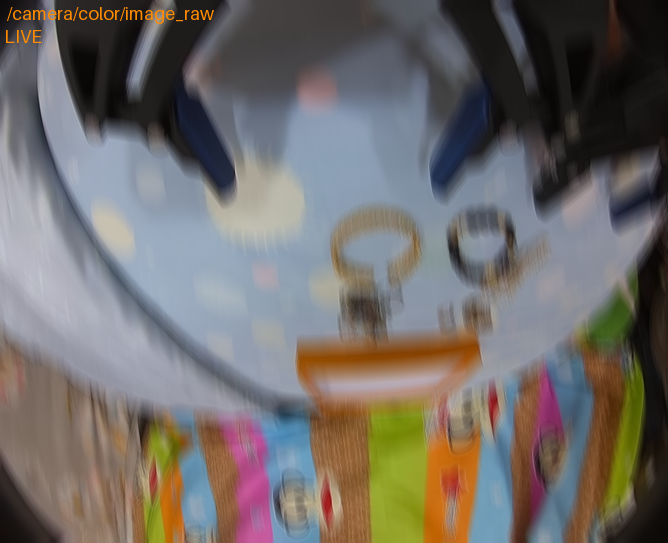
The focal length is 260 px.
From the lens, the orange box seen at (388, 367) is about 253 mm away.
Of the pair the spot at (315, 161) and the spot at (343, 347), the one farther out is the spot at (343, 347).
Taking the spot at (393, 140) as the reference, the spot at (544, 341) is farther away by 191 mm.
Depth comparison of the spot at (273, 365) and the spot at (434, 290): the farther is the spot at (273, 365).
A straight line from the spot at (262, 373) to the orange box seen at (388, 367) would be 201 mm long.
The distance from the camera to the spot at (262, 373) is 355 mm.
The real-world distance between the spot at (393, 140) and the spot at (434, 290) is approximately 132 mm.
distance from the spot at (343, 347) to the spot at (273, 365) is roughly 117 mm
